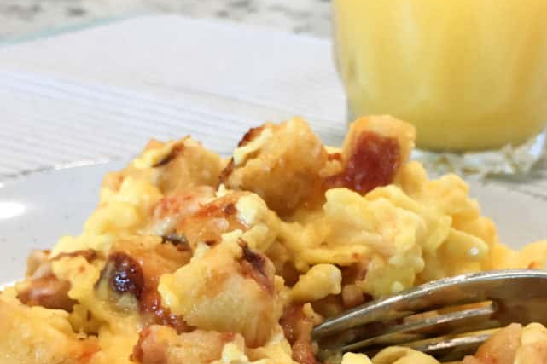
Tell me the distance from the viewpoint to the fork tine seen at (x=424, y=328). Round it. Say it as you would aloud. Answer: Thirty centimetres.
